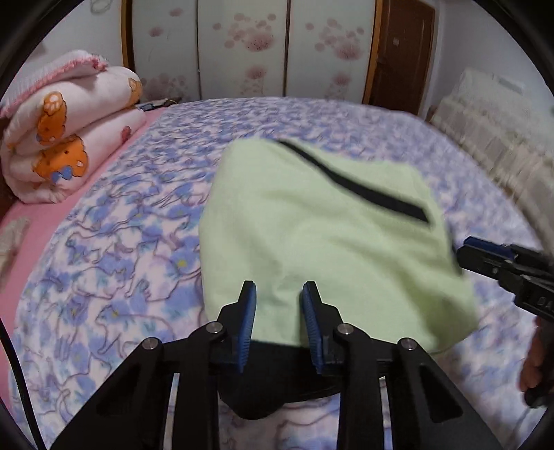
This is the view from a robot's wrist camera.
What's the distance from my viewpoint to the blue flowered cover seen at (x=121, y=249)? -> 28.1 centimeters
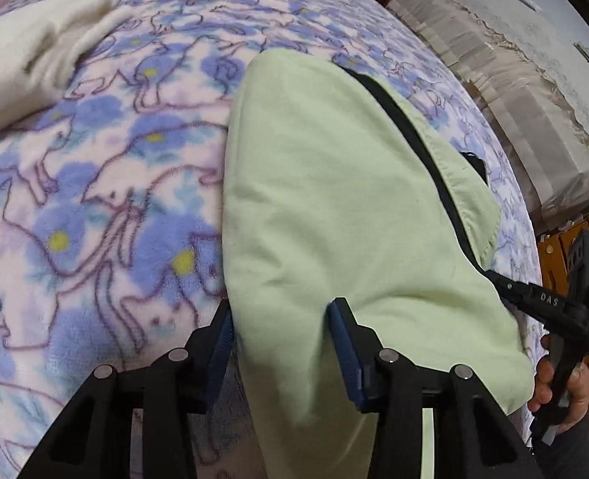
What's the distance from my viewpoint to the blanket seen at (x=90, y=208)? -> 11.4 centimeters
